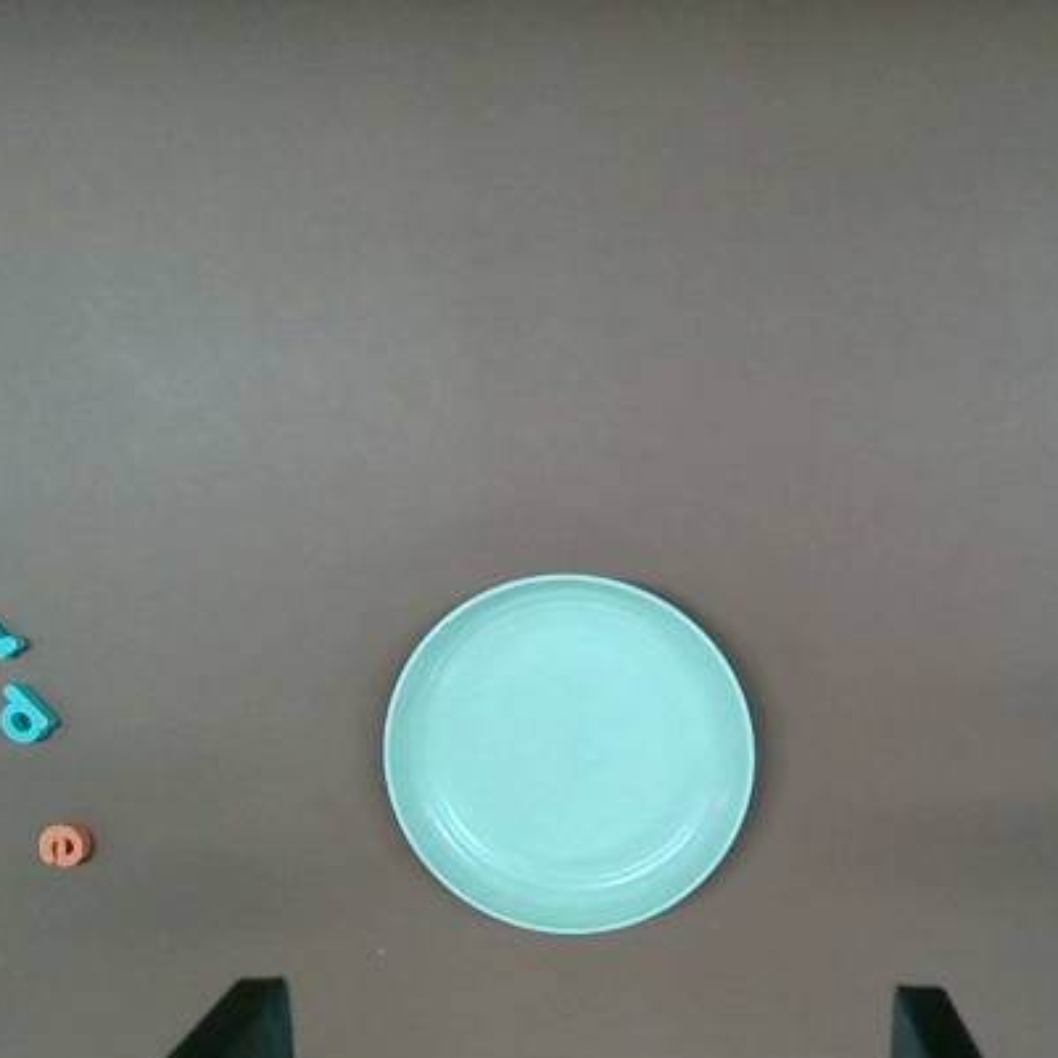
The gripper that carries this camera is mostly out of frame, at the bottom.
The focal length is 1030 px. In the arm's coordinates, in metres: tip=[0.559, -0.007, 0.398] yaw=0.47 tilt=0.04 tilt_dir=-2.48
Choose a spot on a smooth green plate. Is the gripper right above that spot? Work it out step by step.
Smooth green plate: pixel (571, 740)
Going straight down, the gripper lands at: (670, 658)
Gap right in the picture ≈ -0.056 m
Gap up in the picture ≈ -0.046 m
Picture right, in the arm's axes = (cos(yaw), sin(yaw)) = (cos(0.47), sin(0.47)) = (0.892, 0.453)
Picture up, in the arm's axes = (-sin(yaw), cos(yaw)) = (-0.453, 0.892)
Move = gap right × picture right + gap up × picture up = -0.056 × (0.892, 0.453) + (-0.046) × (-0.453, 0.892) = (-0.029, -0.066) m
Goal = tip + move = (0.559, -0.007) + (-0.029, -0.066) = (0.530, -0.073) m
Length of the move = √((-0.029)² + (-0.066)²) = 0.072 m
Lined up (within 0.02 m)? 0.072 ≥ 0.02, so no
